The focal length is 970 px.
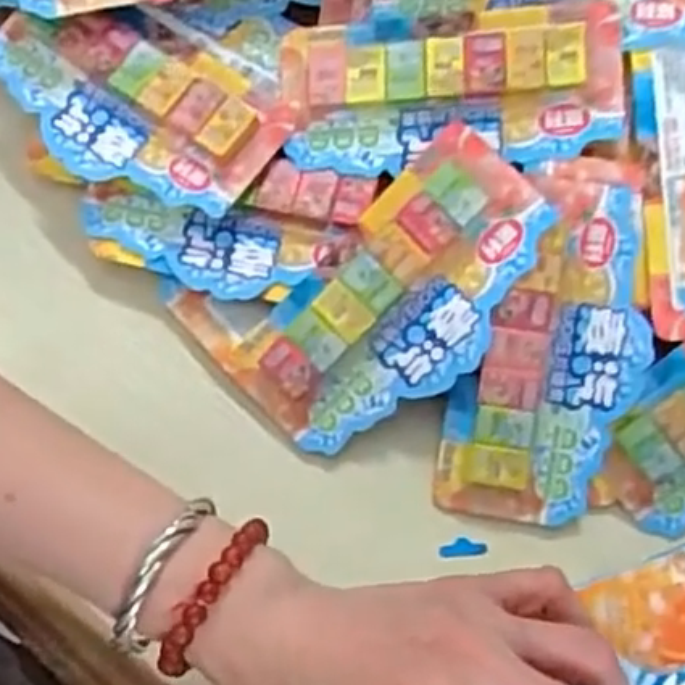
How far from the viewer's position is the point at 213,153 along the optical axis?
0.444m

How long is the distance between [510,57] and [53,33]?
0.207 metres

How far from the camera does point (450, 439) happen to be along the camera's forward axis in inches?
16.66

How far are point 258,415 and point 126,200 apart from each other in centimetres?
11.7

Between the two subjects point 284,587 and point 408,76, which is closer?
point 284,587

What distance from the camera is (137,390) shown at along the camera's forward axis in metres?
0.461

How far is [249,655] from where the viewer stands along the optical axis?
0.305 metres

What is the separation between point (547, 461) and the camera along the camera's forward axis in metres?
0.419

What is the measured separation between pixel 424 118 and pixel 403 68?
0.023m

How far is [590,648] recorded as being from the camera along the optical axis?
287 millimetres

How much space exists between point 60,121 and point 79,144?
0.015 meters

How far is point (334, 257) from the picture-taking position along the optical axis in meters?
0.433

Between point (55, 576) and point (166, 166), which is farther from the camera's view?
point (166, 166)

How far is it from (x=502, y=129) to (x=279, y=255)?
110 millimetres

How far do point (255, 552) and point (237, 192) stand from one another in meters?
0.178

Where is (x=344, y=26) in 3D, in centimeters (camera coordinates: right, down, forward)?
(0.0, -13.8, 45.6)

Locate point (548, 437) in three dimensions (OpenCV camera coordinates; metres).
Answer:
(0.088, 0.042, 0.421)

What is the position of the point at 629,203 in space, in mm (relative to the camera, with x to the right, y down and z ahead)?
(121, -57, 431)

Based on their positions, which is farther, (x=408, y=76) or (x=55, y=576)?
(x=408, y=76)

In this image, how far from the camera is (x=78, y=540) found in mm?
314

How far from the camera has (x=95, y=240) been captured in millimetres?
453
